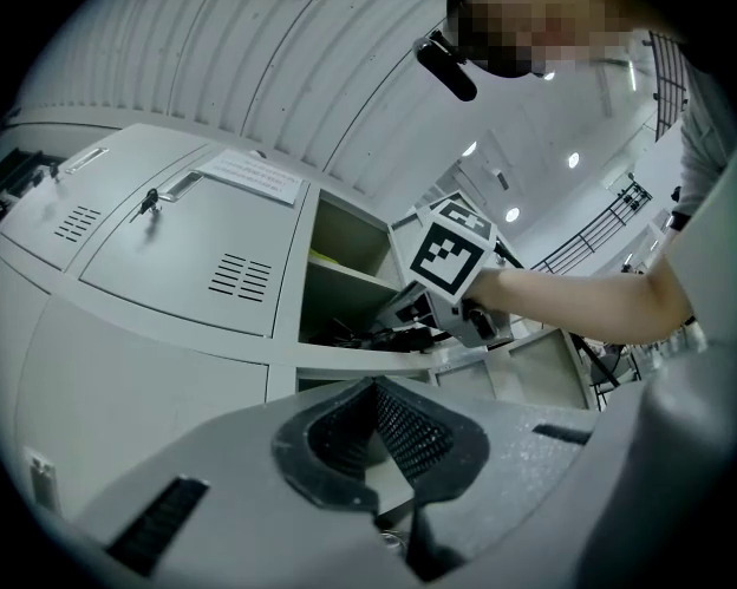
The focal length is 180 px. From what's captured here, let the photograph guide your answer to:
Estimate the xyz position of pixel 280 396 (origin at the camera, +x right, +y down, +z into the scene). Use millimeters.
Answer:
(-90, 104, 158)

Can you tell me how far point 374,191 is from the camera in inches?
58.60

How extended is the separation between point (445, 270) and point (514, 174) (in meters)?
5.490

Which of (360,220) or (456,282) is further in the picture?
(360,220)

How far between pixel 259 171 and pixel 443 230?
420 millimetres

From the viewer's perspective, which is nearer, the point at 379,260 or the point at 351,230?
the point at 351,230

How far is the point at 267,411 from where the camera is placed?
0.216 feet

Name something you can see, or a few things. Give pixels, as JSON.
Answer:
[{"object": "umbrella", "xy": [365, 334]}]

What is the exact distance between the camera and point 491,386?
24.7 cm

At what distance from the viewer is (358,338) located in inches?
14.03

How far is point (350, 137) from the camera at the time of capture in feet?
3.539

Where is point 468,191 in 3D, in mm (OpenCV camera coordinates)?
(2490, -2555, 3713)

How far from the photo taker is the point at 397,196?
4.371ft

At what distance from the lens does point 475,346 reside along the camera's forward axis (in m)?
0.206

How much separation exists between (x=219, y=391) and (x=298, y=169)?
4.938 ft

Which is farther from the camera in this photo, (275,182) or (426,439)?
(275,182)

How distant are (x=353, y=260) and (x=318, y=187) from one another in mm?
291

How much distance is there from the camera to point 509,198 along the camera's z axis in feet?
12.085
